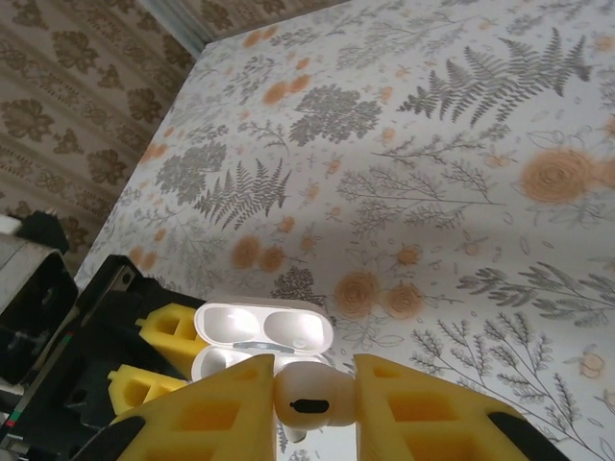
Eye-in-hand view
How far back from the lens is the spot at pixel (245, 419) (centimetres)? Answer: 6 centimetres.
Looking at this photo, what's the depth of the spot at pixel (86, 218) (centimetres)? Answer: 67 centimetres.
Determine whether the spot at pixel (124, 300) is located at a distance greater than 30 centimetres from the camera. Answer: no
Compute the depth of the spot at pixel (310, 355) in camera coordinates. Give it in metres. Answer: It's about 0.16 metres away.
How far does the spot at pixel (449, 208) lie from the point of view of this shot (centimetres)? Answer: 30 centimetres or so.
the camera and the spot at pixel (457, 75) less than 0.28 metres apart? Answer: no
